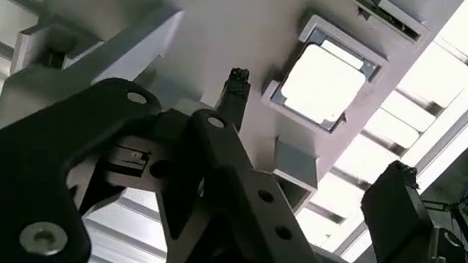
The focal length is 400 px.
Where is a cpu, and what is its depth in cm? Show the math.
Position in the image: (320, 86)
Edges: (302, 115), (344, 49)
Size in pixels = sqrt((344 - 302)^2 + (115 - 49)^2) = 78 px
Real size: about 5.0 cm
Depth = focal length * real size / size in pixels = 400 * 5.0 / 78 = 25.6 cm
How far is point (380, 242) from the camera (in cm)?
13.4
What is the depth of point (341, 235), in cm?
34.7
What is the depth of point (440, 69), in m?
0.266
